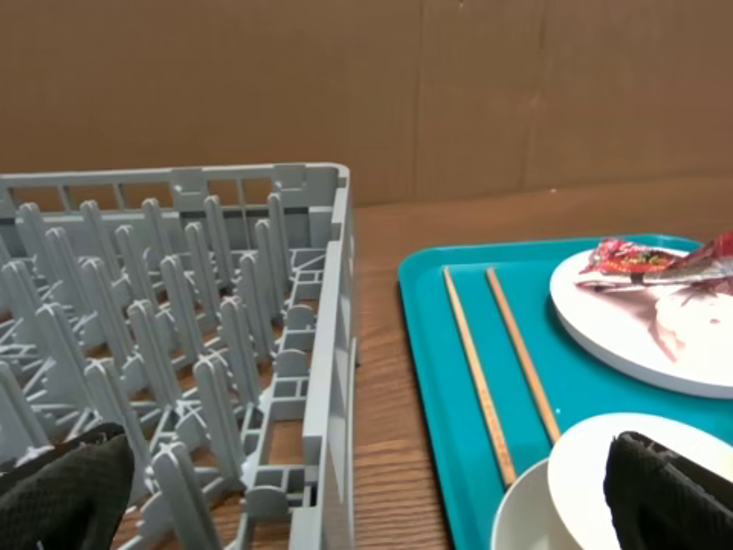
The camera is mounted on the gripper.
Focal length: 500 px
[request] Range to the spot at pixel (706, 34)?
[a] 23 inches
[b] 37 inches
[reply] a
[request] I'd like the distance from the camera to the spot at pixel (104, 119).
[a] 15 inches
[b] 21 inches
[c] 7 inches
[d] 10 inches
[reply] b
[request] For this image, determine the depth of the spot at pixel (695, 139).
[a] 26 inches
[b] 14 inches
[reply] a
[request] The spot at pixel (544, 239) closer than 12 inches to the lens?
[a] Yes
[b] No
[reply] b
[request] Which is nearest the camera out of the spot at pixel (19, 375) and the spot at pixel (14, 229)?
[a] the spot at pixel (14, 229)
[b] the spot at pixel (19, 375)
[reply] b
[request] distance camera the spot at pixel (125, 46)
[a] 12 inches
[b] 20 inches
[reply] b
